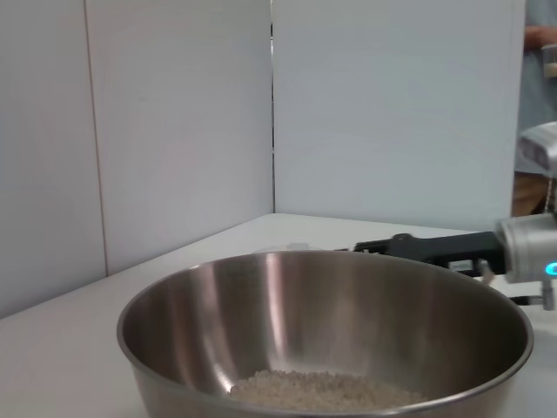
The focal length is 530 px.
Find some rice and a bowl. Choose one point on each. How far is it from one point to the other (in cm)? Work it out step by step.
Rice: pixel (327, 390), depth ≈ 37.6 cm
Bowl: pixel (325, 336), depth ≈ 40.4 cm
Difference across the image ≈ 3.1 cm
Depth difference = 40.4 − 37.6 = 2.8 cm
Total distance = √(difference across the image² + depth difference²) = √(3.1² + 2.8²) = 4.2 cm
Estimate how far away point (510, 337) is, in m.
0.291
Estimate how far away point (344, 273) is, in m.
0.408
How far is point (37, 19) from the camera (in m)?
0.522
